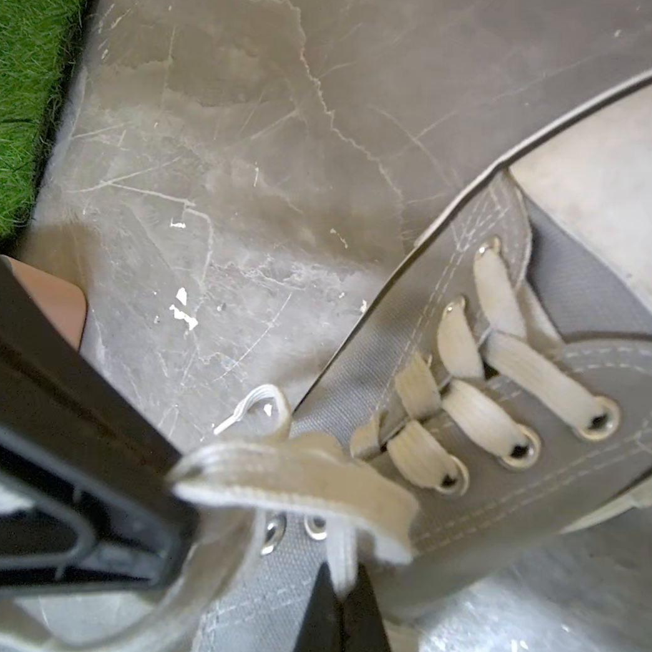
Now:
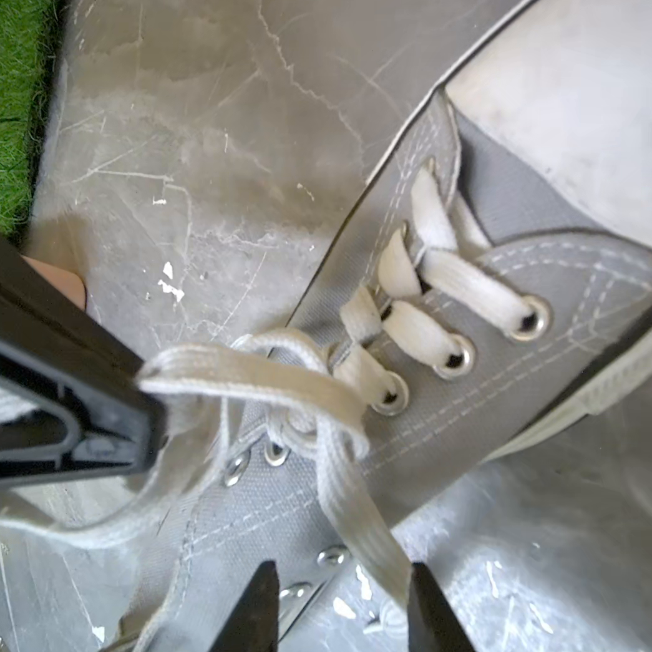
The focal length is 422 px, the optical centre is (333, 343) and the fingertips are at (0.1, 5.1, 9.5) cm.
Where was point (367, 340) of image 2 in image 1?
[424, 416]
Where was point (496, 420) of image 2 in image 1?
[553, 511]
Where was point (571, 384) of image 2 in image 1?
[630, 483]
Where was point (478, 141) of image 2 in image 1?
[550, 231]
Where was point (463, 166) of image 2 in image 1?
[533, 254]
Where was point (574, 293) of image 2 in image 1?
[647, 399]
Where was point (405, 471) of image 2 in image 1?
[455, 555]
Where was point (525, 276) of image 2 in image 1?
[599, 376]
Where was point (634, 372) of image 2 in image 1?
out of view
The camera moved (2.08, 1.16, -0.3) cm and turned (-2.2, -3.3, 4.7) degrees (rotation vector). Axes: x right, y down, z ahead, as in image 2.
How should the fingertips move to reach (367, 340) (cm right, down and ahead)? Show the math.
Same point in image 1: (424, 416)
Lens distortion: small
Corrected for the turn = (424, 416) rotated by (2.2, 3.3, -4.7) degrees = (454, 392)
Parallax in x = 454 - 367 = 87 px
Pixels from centre = 454 - 333 = 121 px
Depth = (focal length * move right - pixels from centre * move ahead) / parallax = (422 * 2.08 - 121 * (-0.3)) / 87 = (877.76 - (-36.3)) / 87 = 914.06 / 87 = 10.5 cm
Right of the camera = (x - centre x) * depth / focal length = (367 - 333) * 10.5 / 422 = 0.8 cm
Down from the camera = (y - centre y) * depth / focal length = (340 - 343) * 10.5 / 422 = -0.1 cm
From the fingertips = (right, down, depth) - fingertips = (0.8, -0.1, 10.5) - (0.1, 5.1, 9.5) = (0.7, -5.2, 1.0) cm
Between the fingers? no
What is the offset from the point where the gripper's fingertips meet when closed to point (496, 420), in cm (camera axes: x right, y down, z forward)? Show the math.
Same point in image 1: (553, 511)
Lens distortion: small
Corrected for the turn = (553, 511) rotated by (2.2, 3.3, -4.7) degrees = (594, 478)
Parallax in x = 594 - 496 = 98 px
Pixels from centre = 594 - 333 = 261 px
Depth = (focal length * move right - pixels from centre * move ahead) / parallax = (422 * 2.08 - 261 * (-0.3)) / 98 = (877.76 - (-78.3)) / 98 = 956.06 / 98 = 9.8 cm
Right of the camera = (x - centre x) * depth / focal length = (496 - 333) * 9.8 / 422 = 3.8 cm
Down from the camera = (y - centre y) * depth / focal length = (420 - 343) * 9.8 / 422 = 1.8 cm
From the fingertips = (right, down, depth) - fingertips = (3.8, 1.8, 9.8) - (0.1, 5.1, 9.5) = (3.7, -3.3, 0.3) cm
Between the fingers? no
